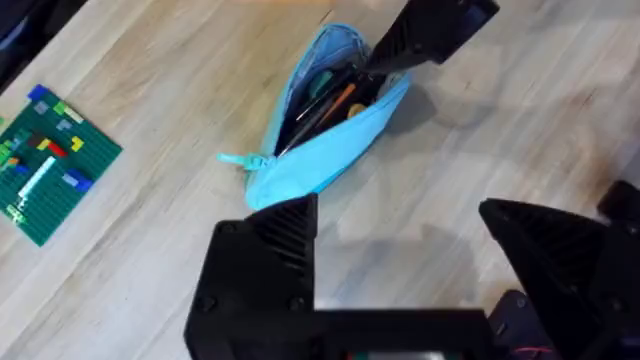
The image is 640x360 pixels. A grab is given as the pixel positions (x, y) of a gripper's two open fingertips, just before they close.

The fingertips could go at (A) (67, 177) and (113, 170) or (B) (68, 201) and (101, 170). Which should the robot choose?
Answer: B

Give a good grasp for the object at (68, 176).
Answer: [[70, 193], [91, 169]]

